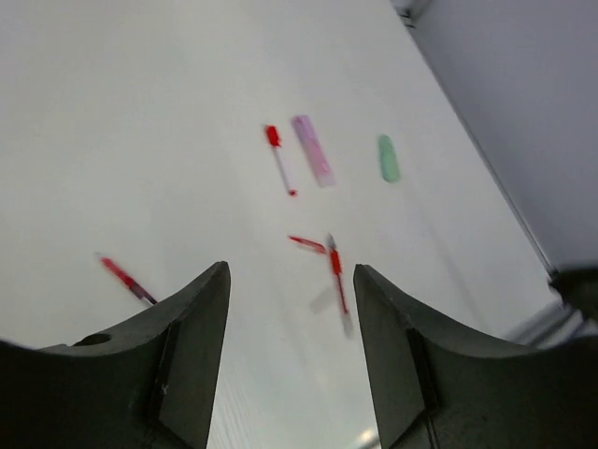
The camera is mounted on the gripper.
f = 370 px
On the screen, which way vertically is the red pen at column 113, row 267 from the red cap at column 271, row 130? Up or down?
down
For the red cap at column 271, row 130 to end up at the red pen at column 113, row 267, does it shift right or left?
left
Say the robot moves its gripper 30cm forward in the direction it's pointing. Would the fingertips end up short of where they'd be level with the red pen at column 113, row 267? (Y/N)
N
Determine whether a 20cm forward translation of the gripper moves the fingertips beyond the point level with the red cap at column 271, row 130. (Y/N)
N
